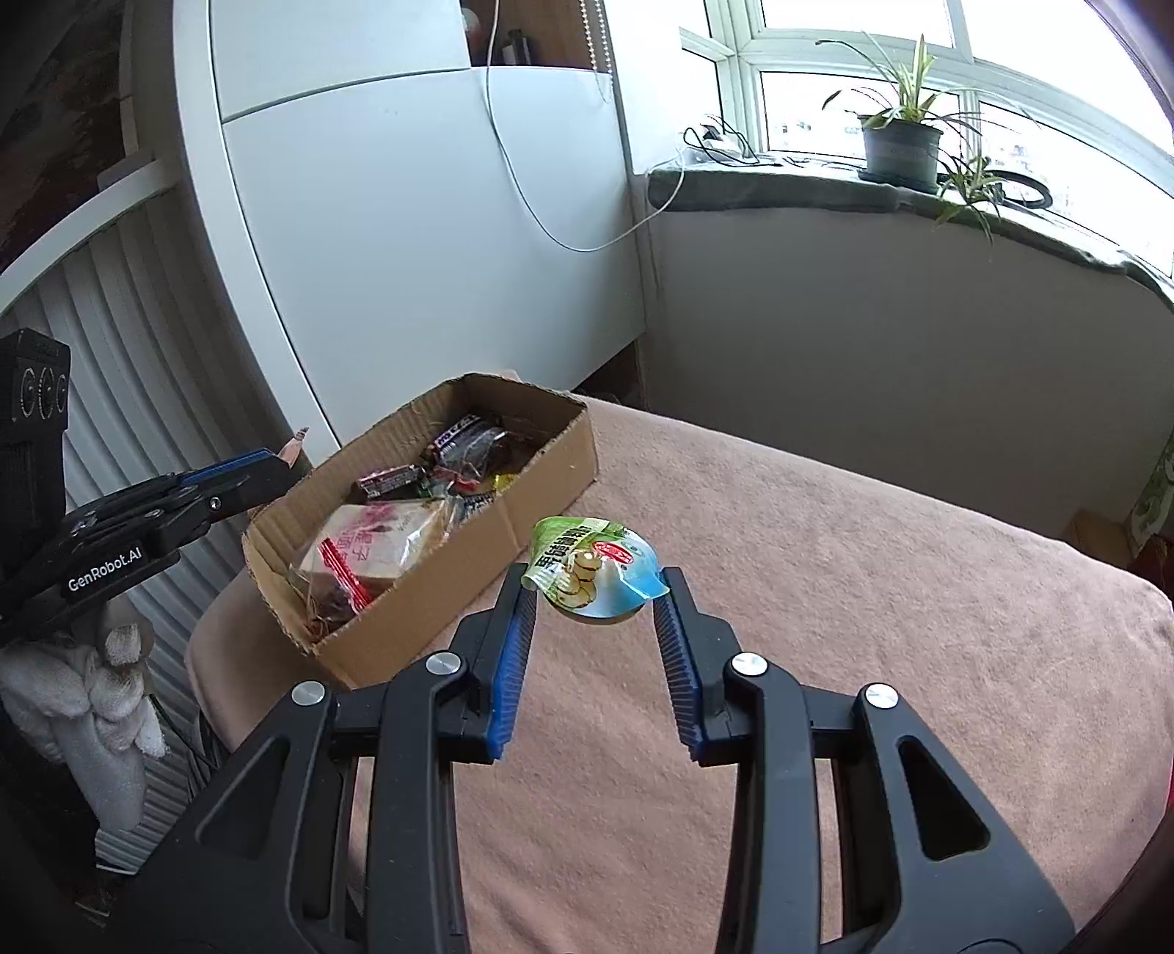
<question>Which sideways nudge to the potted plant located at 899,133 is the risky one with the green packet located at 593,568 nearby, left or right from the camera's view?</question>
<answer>Left</answer>
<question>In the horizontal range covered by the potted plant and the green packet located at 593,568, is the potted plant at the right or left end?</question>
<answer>Right</answer>
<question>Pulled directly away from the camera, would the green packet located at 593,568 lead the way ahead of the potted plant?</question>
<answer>No</answer>
